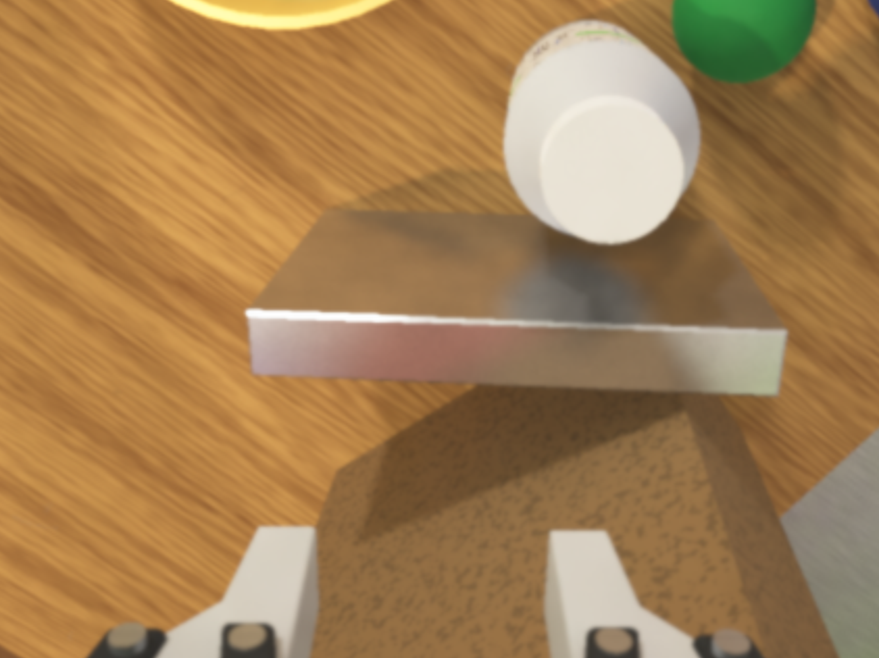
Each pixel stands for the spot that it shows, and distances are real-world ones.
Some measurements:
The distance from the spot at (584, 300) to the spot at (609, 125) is 2 inches.
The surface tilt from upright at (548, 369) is 90°.
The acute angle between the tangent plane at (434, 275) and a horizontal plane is 90°.
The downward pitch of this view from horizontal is 67°.
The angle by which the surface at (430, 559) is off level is 90°.
